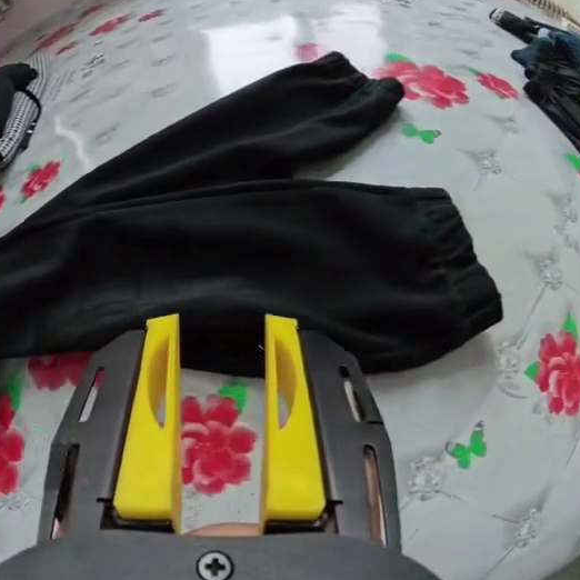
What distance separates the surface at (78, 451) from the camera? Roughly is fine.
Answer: 6 cm
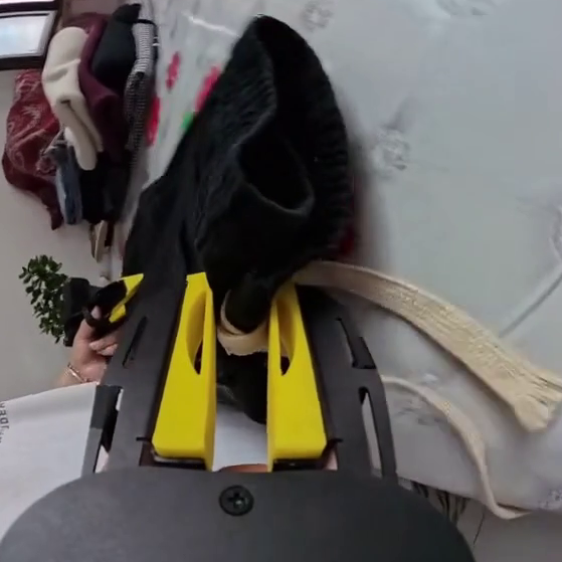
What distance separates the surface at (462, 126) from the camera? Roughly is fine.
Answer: 11 cm
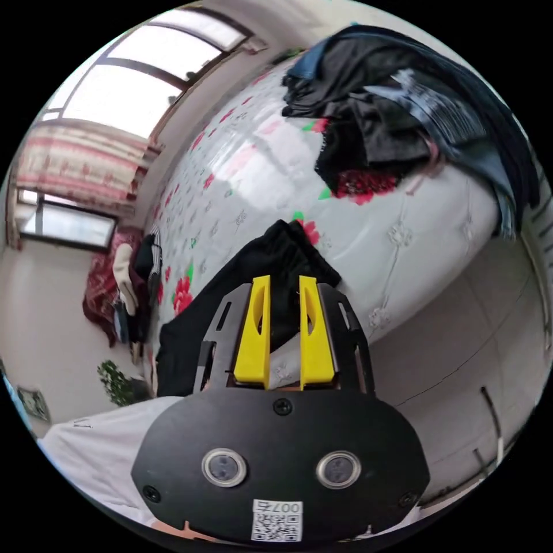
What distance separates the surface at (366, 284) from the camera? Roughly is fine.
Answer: 19 cm
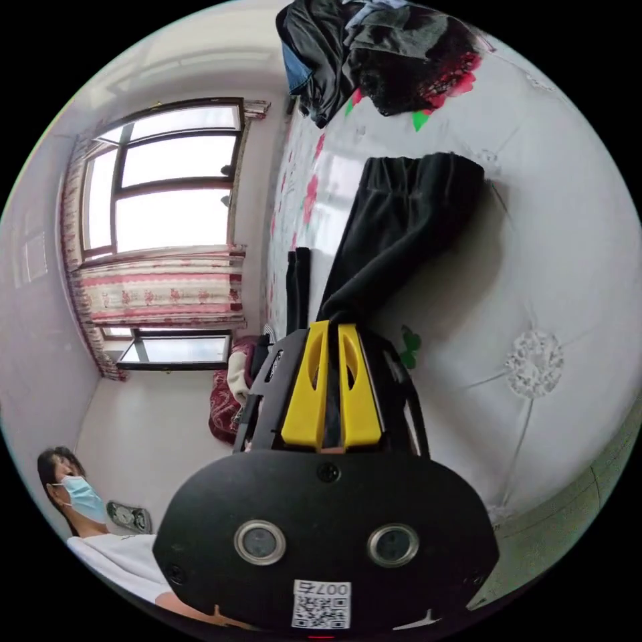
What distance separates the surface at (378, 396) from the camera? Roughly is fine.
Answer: 7 cm
